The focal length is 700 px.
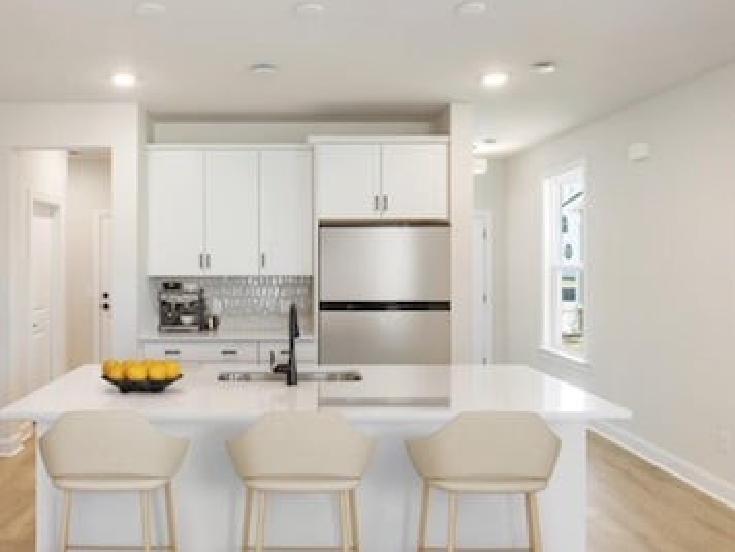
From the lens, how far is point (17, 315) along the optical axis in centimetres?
504

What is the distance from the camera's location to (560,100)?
516 cm

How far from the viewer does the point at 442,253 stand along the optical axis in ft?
16.8

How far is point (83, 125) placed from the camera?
195 inches

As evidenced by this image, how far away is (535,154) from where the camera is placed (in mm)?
7307

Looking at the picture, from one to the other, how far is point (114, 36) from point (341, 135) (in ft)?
7.58

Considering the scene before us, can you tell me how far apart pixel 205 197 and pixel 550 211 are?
11.7 feet

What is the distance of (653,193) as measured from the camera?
199 inches

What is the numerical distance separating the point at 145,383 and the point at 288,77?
226cm

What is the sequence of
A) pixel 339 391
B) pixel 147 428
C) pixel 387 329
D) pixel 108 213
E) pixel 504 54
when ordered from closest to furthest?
pixel 147 428
pixel 339 391
pixel 504 54
pixel 387 329
pixel 108 213

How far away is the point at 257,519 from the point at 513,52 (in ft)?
9.22

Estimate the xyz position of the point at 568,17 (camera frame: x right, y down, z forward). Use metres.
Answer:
(0.96, -1.24, 3.39)

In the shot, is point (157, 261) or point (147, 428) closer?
point (147, 428)

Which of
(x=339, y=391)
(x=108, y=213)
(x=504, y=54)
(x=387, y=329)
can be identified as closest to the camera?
(x=339, y=391)

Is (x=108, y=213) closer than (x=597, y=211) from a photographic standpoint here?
No

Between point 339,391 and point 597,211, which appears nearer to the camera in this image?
point 339,391

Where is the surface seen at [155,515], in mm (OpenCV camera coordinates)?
(-873, 984, 2831)

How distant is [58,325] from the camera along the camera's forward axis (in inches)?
261

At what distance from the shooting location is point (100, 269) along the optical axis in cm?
724

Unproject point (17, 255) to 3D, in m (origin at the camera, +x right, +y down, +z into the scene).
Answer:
(-2.60, -0.15, 5.04)

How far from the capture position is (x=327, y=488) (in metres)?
2.50

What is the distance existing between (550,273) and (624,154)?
1910mm

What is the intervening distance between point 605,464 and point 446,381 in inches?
89.9
